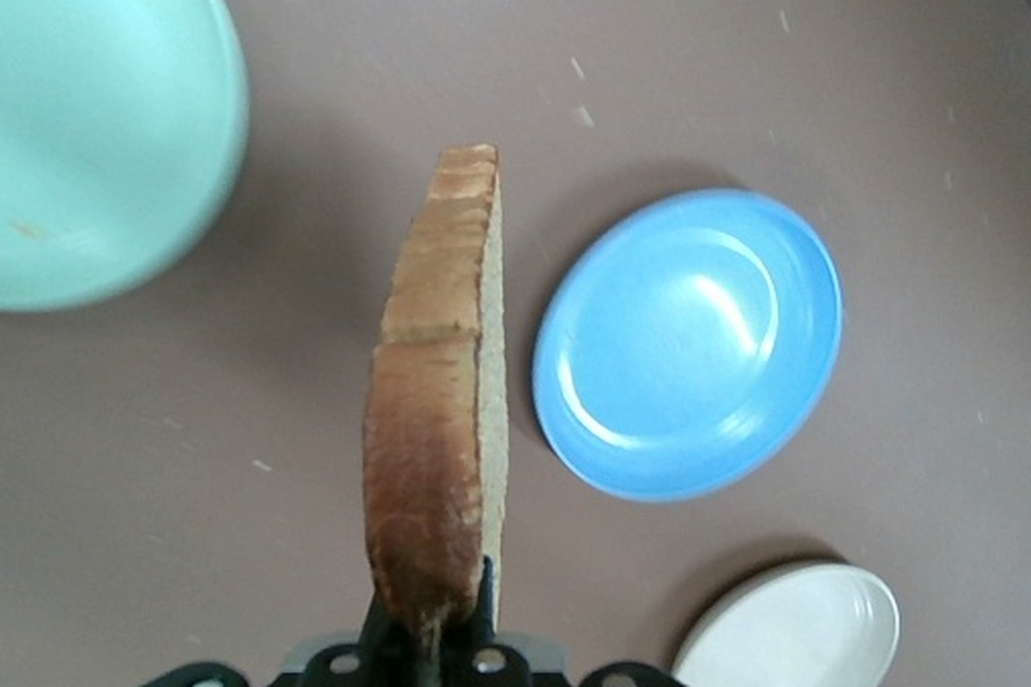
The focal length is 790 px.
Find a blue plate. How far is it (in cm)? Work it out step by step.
Location: (687, 345)
Edges: (568, 465), (807, 225)
Size in the image = sqrt((807 - 568)^2 + (465 - 225)^2) = 339 px
Physical size ≈ 19.7 cm
Depth = focal length * physical size / size in the image = 790 * 19.7 / 339 = 45.9 cm
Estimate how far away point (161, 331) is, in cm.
40.1
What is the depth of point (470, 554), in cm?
11.9
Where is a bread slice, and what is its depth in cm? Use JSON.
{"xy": [434, 436], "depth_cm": 11.5}
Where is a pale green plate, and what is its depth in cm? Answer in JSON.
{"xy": [39, 94], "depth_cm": 33.9}
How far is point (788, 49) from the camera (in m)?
0.429
